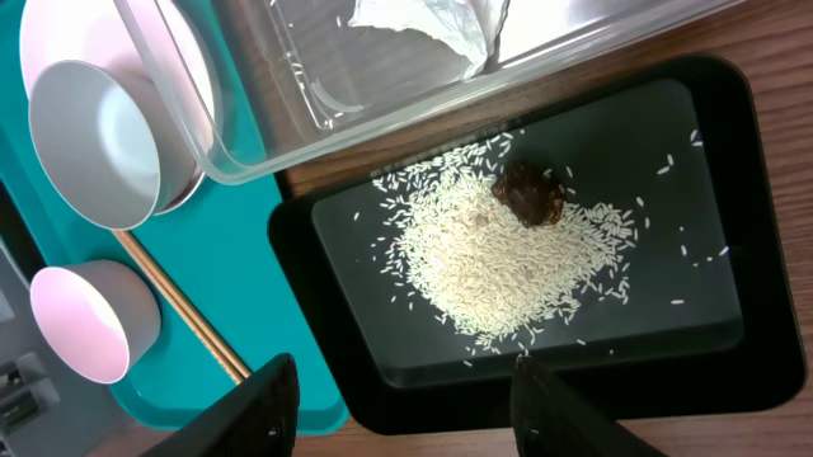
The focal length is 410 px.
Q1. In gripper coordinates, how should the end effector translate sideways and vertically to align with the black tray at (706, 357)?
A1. right 0.185 meters / down 0.105 meters

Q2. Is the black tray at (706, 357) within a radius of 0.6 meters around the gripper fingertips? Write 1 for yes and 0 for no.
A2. 1

